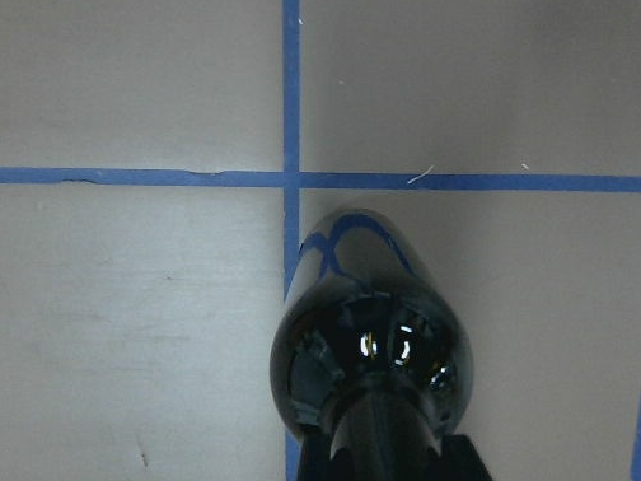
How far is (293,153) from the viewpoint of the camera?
0.36m

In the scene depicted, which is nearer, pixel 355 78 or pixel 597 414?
pixel 355 78

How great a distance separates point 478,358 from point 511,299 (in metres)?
0.04

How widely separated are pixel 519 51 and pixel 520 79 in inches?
0.63

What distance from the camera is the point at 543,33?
1.134ft

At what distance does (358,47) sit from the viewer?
1.151 ft

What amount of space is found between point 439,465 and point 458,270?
0.25 meters

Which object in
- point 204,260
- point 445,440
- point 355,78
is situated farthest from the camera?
point 204,260

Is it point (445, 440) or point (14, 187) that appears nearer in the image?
point (445, 440)

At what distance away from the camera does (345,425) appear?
0.16 meters

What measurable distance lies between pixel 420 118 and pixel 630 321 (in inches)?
7.56

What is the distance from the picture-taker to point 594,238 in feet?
1.21

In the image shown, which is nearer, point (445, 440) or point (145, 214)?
point (445, 440)

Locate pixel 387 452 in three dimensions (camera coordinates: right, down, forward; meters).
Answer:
(0.016, 0.050, 0.138)

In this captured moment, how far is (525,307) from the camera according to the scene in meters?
0.38

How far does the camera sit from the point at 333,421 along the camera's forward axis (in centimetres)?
16.9

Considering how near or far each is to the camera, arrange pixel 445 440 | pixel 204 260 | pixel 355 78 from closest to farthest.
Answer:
pixel 445 440 < pixel 355 78 < pixel 204 260

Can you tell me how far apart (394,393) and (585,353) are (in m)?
0.27

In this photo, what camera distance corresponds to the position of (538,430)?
395 mm

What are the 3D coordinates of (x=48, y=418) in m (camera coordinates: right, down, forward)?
(-0.185, 0.121, 0.405)

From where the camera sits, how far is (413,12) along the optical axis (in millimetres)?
346

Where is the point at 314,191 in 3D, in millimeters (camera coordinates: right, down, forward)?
(-3, -30, 368)

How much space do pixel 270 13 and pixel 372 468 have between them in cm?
28.7
